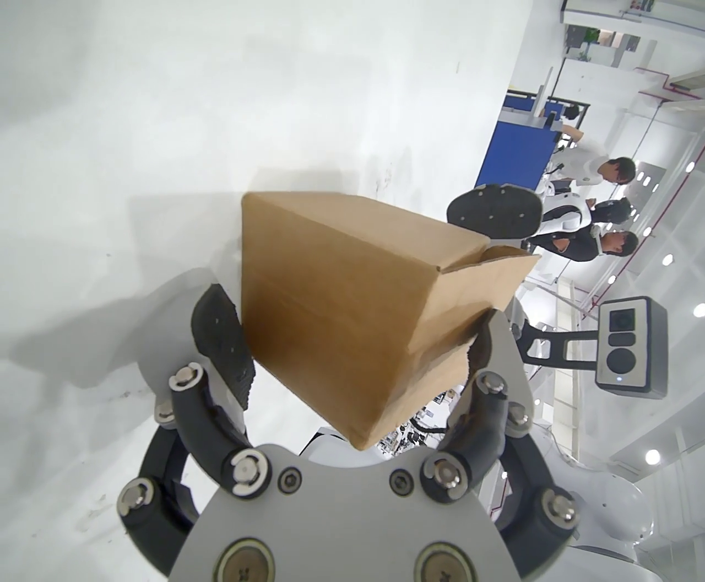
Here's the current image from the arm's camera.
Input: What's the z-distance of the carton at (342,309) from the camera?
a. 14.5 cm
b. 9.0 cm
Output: b.
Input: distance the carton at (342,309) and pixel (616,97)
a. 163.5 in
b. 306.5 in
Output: b.
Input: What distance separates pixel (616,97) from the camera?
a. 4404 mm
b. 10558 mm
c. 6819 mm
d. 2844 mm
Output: a.
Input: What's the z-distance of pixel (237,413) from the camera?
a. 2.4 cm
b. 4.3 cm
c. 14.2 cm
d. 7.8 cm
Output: d.
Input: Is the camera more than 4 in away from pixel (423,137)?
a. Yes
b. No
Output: a.
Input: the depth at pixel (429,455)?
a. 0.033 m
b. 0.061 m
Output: b.
